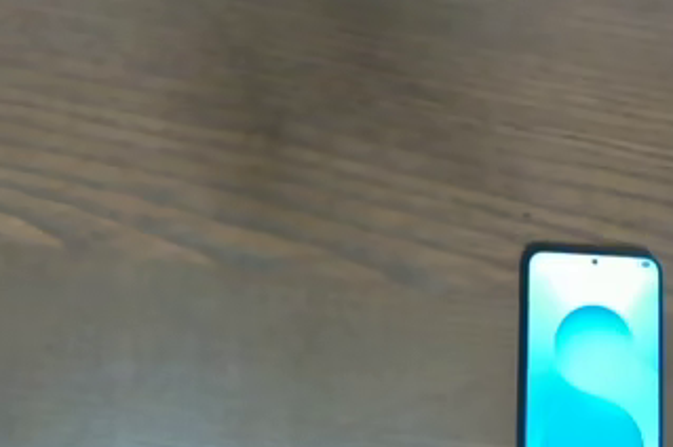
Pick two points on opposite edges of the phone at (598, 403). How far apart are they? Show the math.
True span ~ 7.4 cm
Opposite edges: (520, 403), (661, 403)
Apparent span = 661 - 520 = 141 px
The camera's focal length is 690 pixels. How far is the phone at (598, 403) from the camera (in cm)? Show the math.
Depth = focal length * true span / apparent span = 690 * 7.4 / 141 = 36.2 cm
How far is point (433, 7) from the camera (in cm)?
36.9
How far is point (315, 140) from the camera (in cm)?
35.2
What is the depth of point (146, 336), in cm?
33.1
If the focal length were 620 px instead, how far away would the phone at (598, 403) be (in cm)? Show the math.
Depth = focal length * true span / apparent span = 620 * 7.4 / 141 = 32.5 cm
